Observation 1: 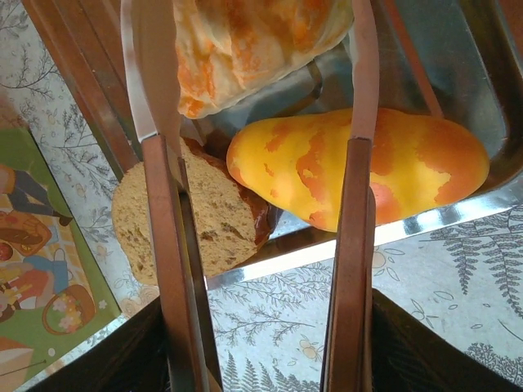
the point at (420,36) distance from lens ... 6 inches
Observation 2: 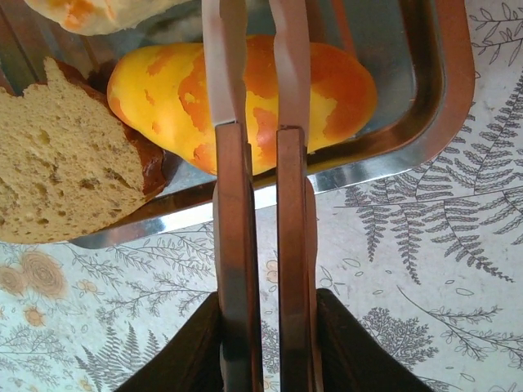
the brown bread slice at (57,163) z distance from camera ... 7 inches
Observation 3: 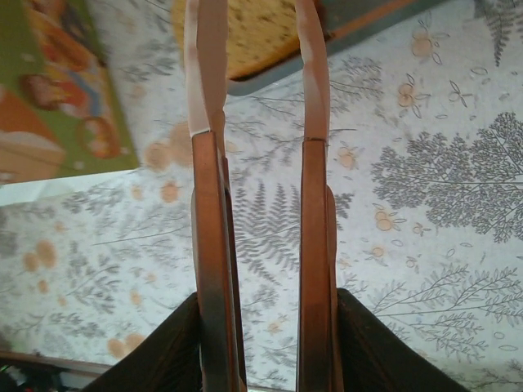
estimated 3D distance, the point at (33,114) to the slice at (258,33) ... 7 inches
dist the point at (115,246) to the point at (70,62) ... 8 inches
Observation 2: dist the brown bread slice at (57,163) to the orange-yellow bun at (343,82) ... 6 inches
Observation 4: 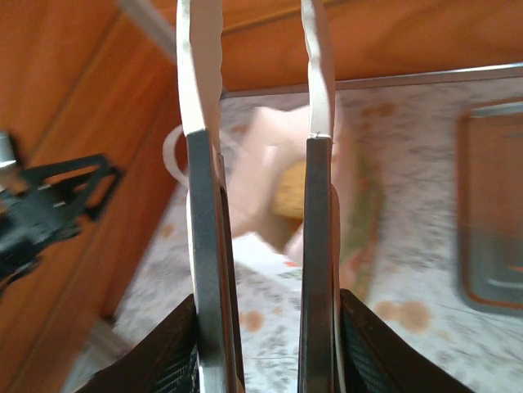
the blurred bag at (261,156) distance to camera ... 18 inches
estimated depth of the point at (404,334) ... 18 inches
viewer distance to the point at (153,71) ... 34 inches
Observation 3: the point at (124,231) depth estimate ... 14 inches
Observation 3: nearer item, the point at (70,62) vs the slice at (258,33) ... the slice at (258,33)
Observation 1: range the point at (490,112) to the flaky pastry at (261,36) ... 4 inches
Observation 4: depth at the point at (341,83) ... 30 inches
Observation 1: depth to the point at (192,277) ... 3 inches
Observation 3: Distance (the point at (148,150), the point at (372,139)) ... 9 inches
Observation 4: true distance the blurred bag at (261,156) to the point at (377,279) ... 11 inches
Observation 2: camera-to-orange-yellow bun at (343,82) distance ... 5 inches
